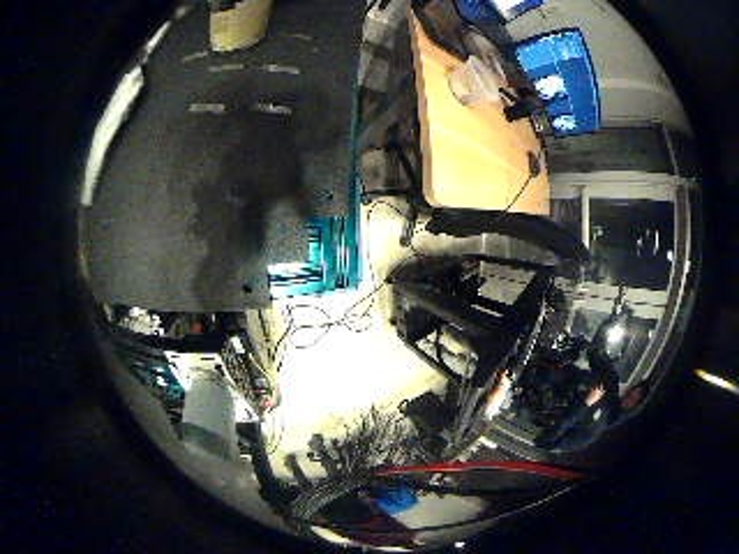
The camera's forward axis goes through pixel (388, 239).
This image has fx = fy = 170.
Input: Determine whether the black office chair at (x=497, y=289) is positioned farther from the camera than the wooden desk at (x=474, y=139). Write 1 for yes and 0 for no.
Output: 1
